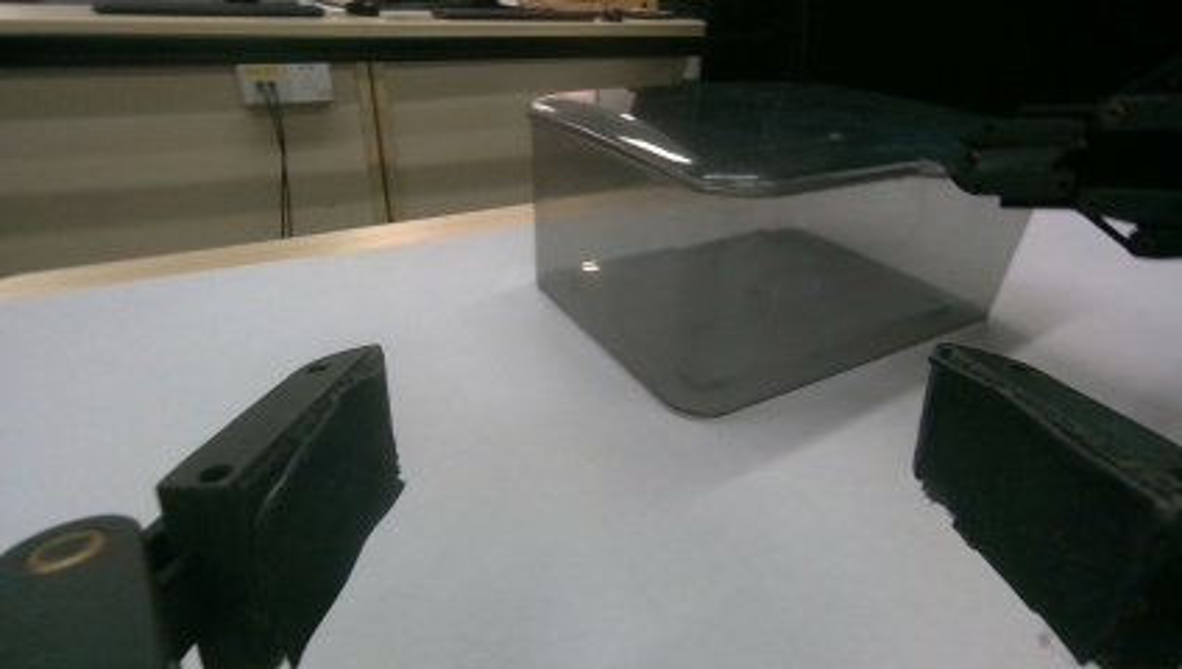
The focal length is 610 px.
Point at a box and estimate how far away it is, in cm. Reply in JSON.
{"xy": [770, 246], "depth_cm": 22.1}
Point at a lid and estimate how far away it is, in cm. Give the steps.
Position in the image: (781, 137)
Endpoints: (592, 139), (960, 139)
Size in pixels = 960 - 592 = 368 px
Actual size: about 16.3 cm
Depth = focal length * actual size / size in pixels = 610 * 16.3 / 368 = 27.0 cm
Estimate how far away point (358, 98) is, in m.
1.340
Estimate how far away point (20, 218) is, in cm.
111.8
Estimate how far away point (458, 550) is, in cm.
19.4
